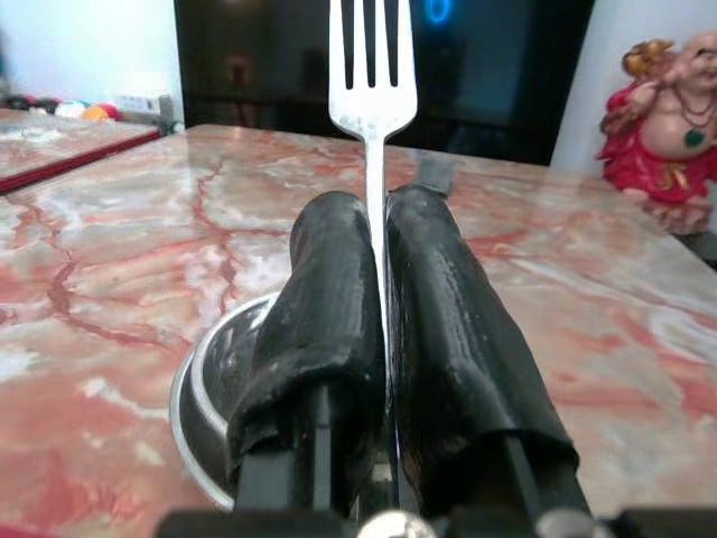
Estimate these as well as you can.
Which is farther away in this picture, the fork at <373, 109> or point <620, 184>? Format: JSON
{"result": "point <620, 184>"}

How far does the camera sit from point <673, 334> in cm? Format: JSON
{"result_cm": 41.3}

What distance is point <205, 344> from the camera at in cm? Format: JSON
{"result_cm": 26.8}

Which is further into the scene, point <239, 263> or point <89, 290>? Format: JSON
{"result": "point <239, 263>"}

distance point <89, 290> and point <707, 166>
Use cm. Format: JSON
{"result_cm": 132.0}

